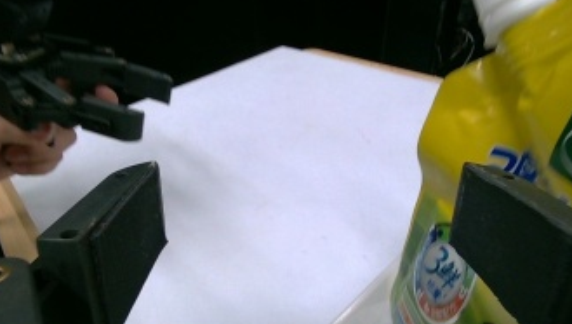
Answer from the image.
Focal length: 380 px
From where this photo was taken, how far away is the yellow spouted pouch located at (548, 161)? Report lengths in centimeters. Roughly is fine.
Approximately 12 centimeters.
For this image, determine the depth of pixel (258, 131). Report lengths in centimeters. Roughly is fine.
That's 46 centimeters.
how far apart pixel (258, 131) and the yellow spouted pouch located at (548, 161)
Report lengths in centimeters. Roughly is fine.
I get 36 centimeters.
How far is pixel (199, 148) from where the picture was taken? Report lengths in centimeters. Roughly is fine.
The camera is 44 centimeters from pixel (199, 148).
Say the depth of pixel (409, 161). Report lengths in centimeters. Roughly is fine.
I'd say 39 centimeters.
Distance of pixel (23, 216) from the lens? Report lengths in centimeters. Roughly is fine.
36 centimeters, roughly.
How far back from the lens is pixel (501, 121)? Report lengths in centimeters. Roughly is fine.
The depth is 14 centimeters.
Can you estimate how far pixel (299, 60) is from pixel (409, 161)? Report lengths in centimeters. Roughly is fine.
33 centimeters
